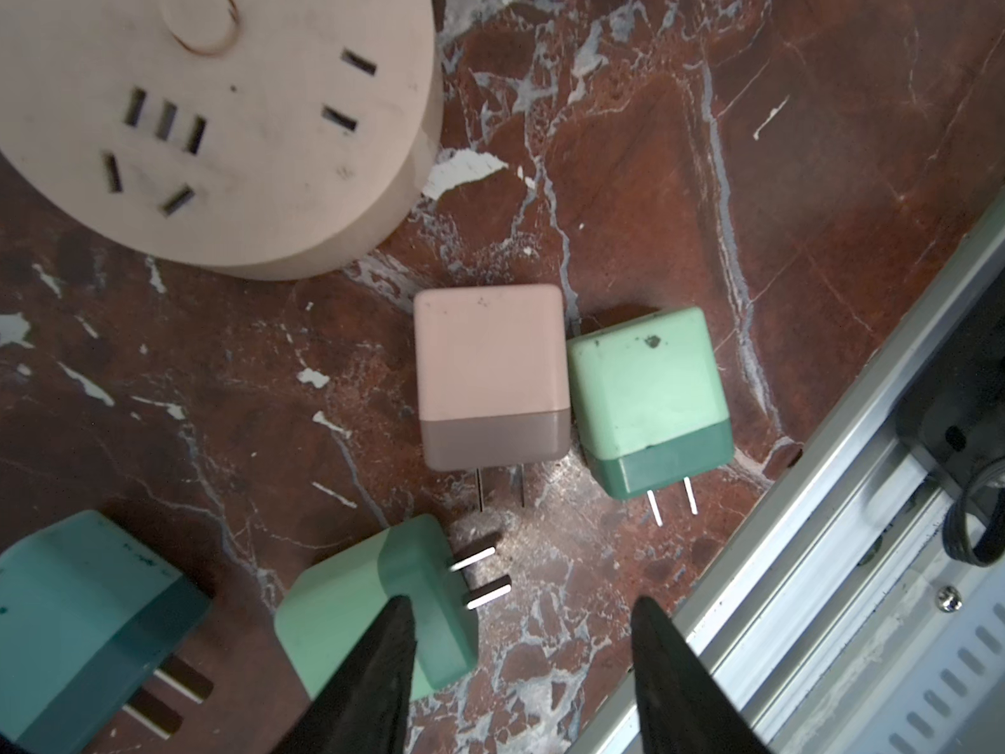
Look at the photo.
> Does moving the light green plug at column 651, row 403 leftward, as the camera sees it, eat into the gap between it and the pink plug at column 490, row 377?
yes
> If a scanner swept across the photo starting from its right edge, which would it reach first, the pink plug at column 490, row 377 or the light green plug at column 651, row 403?
the light green plug
